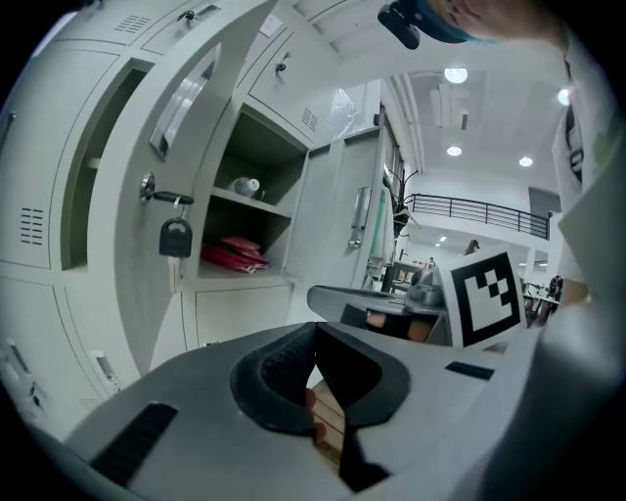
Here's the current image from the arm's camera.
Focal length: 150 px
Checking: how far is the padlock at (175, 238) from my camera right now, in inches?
2.9 in
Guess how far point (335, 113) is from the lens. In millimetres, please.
587 mm
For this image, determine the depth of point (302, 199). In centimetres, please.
43.8 cm
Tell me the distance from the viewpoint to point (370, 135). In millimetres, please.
287 mm
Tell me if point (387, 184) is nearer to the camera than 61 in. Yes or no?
No
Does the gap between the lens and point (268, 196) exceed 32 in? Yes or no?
No
